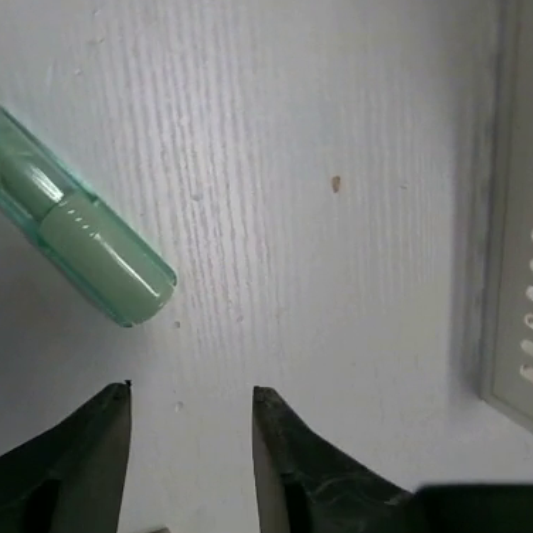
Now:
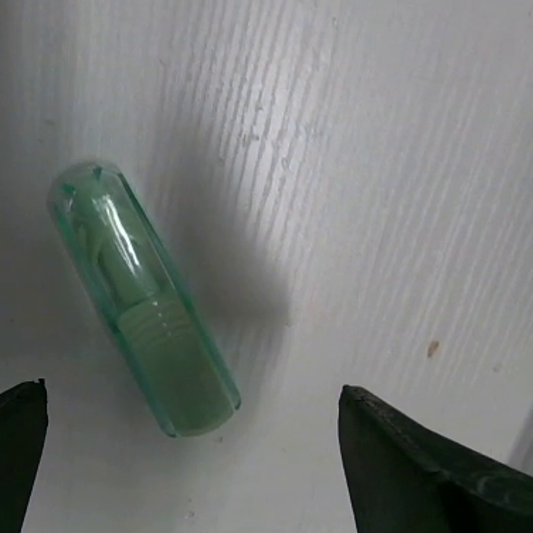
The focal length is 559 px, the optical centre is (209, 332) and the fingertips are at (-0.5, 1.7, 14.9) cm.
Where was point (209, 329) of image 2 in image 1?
[121, 213]
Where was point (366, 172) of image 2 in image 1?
[207, 38]
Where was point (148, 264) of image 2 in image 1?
[43, 172]
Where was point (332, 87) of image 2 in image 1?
out of view
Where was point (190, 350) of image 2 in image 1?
[112, 239]
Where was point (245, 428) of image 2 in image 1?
[196, 306]
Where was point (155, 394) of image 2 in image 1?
[96, 289]
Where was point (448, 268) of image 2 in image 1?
[319, 104]
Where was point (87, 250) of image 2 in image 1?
out of view
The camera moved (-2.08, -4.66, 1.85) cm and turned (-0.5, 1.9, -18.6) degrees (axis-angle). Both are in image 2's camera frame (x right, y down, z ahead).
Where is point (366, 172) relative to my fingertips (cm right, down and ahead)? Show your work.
Match in image 1: (207, 38)
Lens distortion: small
Without the rotation = (207, 38) rotated by (0.5, -1.9, 18.6) degrees = (284, 44)
Disparity in y = 44 − 172 = -128 px
Pixels from centre = 44 − 332 = -288 px
Depth = (focal length × move down − pixels from centre × move ahead) / disparity = (559 × (-4.66) − (-288) × 1.85) / (-128) = (-2604.94 − (-532.8)) / (-128) = -2072.14 / (-128) = 16.2 cm
Right of the camera = (x − centre x) × depth / focal length = (366 − 209) × 16.2 / 559 = 4.5 cm
Down from the camera = (y − centre y) × depth / focal length = (172 − 332) × 16.2 / 559 = -4.6 cm
Offset = (right, down, depth) − fingertips = (4.5, -4.6, 16.2) − (-0.5, 1.7, 14.9) = (5.0, -6.3, 1.3) cm
Between the fingers? no
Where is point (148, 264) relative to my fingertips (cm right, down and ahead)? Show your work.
Match in image 1: (43, 172)
Lens distortion: small
Without the rotation = (43, 172) rotated by (0.5, -1.9, 18.6) degrees = (84, 117)
Disparity in y = 117 − 264 = -147 px
Pixels from centre = 117 − 332 = -215 px
Depth = (focal length × move down − pixels from centre × move ahead) / disparity = (559 × (-4.66) − (-215) × 1.85) / (-147) = (-2604.94 − (-397.75)) / (-147) = -2207.19 / (-147) = 15.0 cm
Right of the camera = (x − centre x) × depth / focal length = (148 − 209) × 15.0 / 559 = -1.6 cm
Down from the camera = (y − centre y) × depth / focal length = (264 − 332) × 15.0 / 559 = -1.8 cm
Offset = (right, down, depth) − fingertips = (-1.6, -1.8, 15.0) − (-0.5, 1.7, 14.9) = (-1.1, -3.5, 0.1) cm
Between the fingers? no
